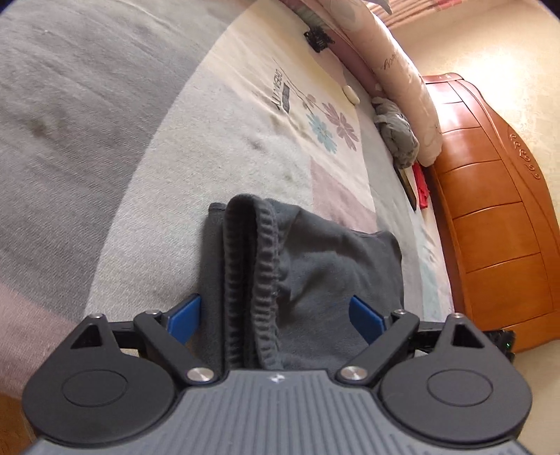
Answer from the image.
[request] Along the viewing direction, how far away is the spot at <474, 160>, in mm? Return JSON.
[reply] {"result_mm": 996}
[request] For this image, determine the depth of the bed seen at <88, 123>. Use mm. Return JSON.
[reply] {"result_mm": 122}
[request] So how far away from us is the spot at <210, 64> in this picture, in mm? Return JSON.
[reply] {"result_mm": 223}
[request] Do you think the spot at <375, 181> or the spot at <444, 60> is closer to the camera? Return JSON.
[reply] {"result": "spot at <375, 181>"}
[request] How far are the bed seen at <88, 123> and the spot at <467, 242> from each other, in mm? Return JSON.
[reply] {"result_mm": 1213}
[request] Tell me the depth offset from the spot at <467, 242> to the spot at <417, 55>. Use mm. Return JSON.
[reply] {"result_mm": 789}
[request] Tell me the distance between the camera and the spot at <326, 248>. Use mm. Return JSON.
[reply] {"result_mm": 228}
